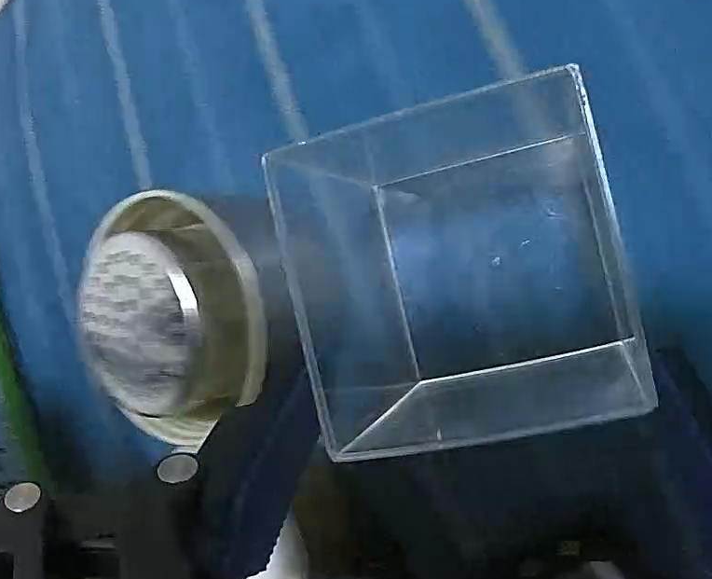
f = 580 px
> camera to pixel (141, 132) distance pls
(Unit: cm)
20.0cm
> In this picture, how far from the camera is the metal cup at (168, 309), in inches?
5.4in
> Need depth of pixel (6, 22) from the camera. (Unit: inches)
9.5in
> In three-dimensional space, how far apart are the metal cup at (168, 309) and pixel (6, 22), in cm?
22.8cm
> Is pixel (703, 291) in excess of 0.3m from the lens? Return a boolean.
false
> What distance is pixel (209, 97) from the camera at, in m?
0.185m
